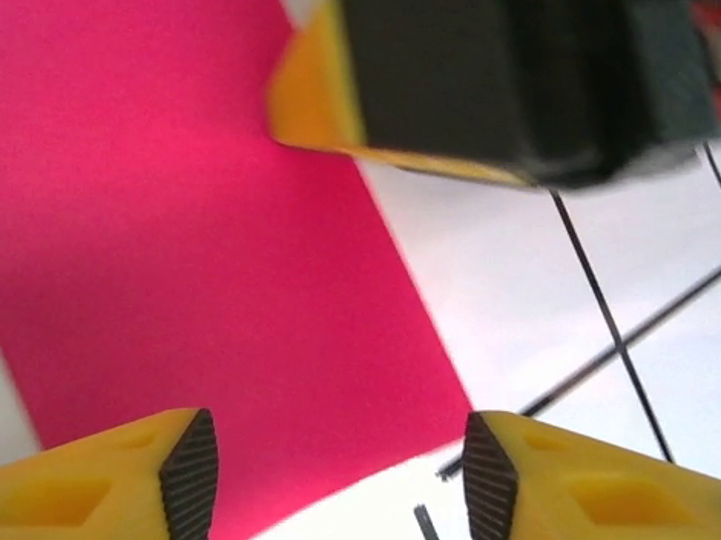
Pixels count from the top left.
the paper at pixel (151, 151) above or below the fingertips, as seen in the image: Above.
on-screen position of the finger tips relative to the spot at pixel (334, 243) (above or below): Below.
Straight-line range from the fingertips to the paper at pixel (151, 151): 97 millimetres.
